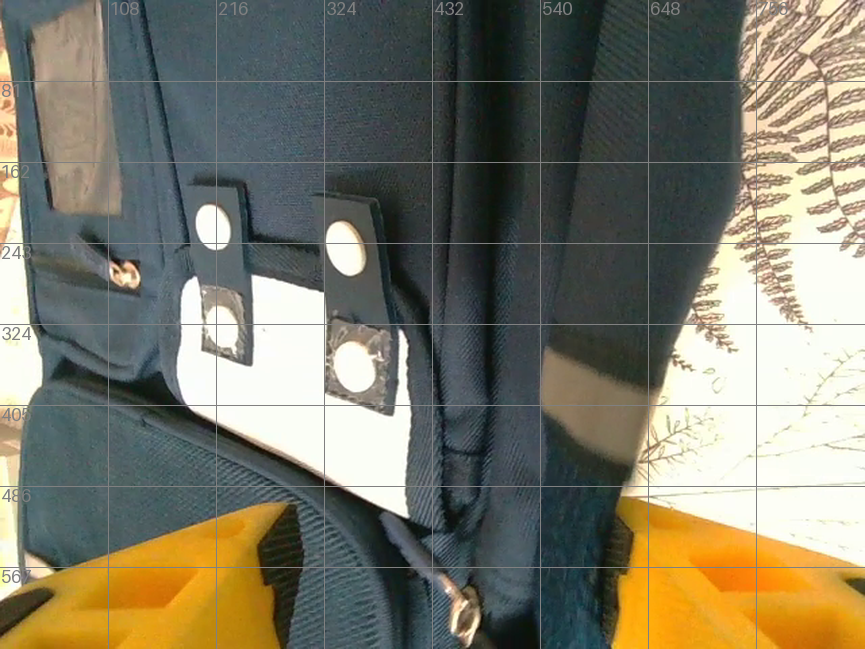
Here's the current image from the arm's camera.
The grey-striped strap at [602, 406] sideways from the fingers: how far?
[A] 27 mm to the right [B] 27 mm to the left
[A] 27 mm to the right

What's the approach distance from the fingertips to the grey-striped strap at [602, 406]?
5 mm

